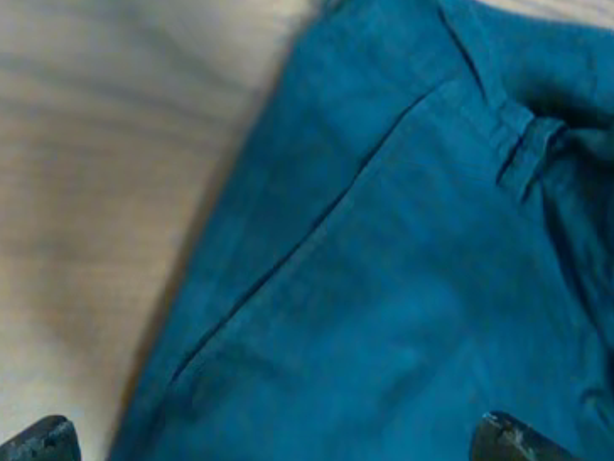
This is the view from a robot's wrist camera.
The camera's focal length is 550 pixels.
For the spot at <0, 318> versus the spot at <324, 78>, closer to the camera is the spot at <0, 318>.
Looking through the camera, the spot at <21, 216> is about 19.9 centimetres away.
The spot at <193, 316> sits 21.3 centimetres from the camera.
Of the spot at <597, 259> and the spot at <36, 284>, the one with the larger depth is the spot at <597, 259>.
